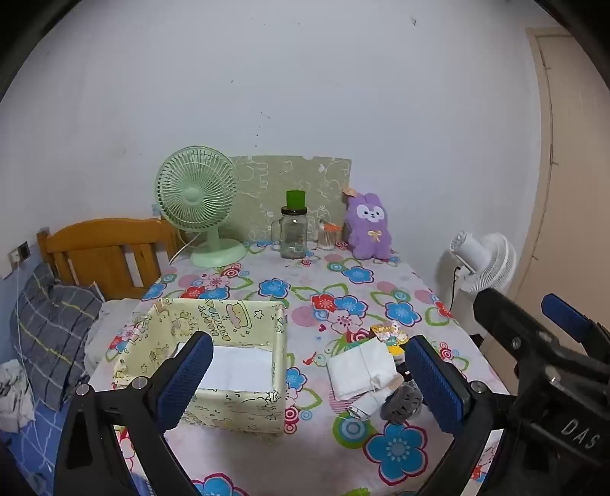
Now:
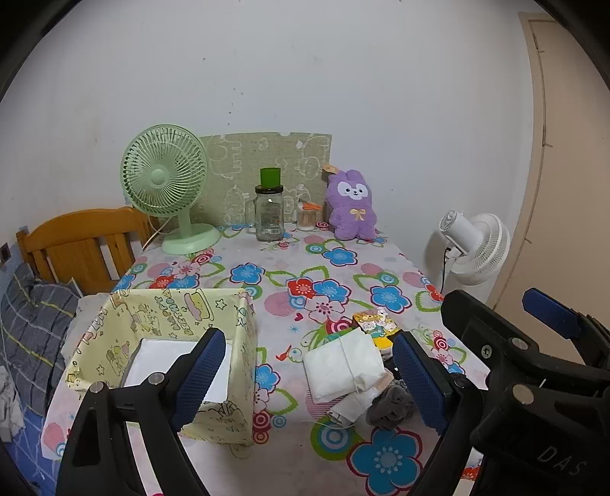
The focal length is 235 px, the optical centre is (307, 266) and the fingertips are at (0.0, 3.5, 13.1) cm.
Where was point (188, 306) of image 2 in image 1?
[229, 315]
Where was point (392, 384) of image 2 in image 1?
[403, 384]
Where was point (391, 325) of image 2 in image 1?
[403, 336]
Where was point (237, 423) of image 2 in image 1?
[277, 411]
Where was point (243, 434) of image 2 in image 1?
[279, 423]
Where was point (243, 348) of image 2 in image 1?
[282, 350]
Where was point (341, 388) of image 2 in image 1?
[360, 387]
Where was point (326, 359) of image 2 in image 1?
[347, 364]
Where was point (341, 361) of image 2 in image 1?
[360, 365]
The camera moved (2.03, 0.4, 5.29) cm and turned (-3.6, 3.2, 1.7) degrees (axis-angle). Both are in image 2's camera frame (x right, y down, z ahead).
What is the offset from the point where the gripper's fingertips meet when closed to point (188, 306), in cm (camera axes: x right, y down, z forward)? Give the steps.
In image 1: (229, 315)
Lens distortion: too large to triangulate
Estimated depth ≈ 26.9 cm
Right of the camera ≈ -15.2 cm
Down from the camera ≈ 5.0 cm
Offset = (right, down, depth) - fingertips = (-15.2, 5.0, 26.9) - (0.0, 3.5, 13.1) = (-15.2, 1.5, 13.8) cm
Between the fingers? no
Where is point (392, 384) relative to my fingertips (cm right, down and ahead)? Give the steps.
In image 1: (403, 384)
Lens distortion: too large to triangulate
Estimated depth ≈ 23.2 cm
Right of the camera ≈ 9.8 cm
Down from the camera ≈ 13.5 cm
Offset = (right, down, depth) - fingertips = (9.8, 13.5, 23.2) - (0.0, 3.5, 13.1) = (9.8, 10.0, 10.1) cm
Between the fingers? no
